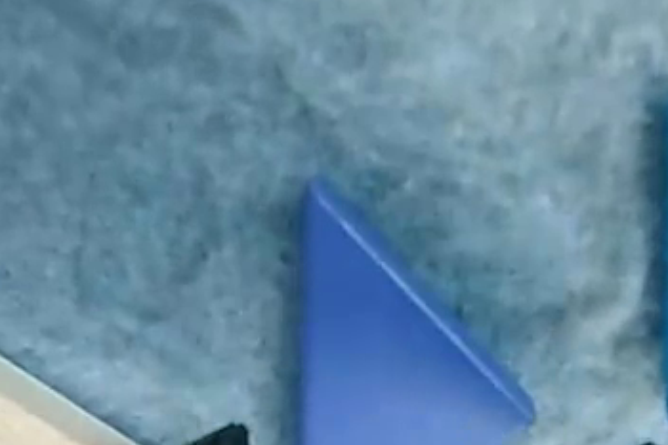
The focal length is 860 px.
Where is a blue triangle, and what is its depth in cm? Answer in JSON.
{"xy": [409, 407], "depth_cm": 12.5}
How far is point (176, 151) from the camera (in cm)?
12.3
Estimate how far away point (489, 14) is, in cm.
11.5
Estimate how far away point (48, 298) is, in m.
0.131
